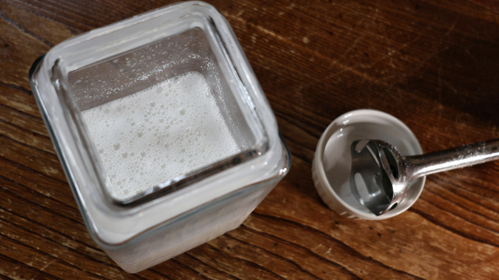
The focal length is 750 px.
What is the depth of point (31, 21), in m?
0.64
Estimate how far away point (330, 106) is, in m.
0.65
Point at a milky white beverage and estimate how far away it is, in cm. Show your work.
Pixel: (159, 133)
Edges: (99, 154), (219, 113)
Size in the image = sqrt((219 - 99)**2 + (154 - 113)**2) = 127 px
True size ~ 9.0 cm
Distance = focal length * true size / size in the image = 750 * 9.0 / 127 = 53.1 cm
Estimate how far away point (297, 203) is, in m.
0.63
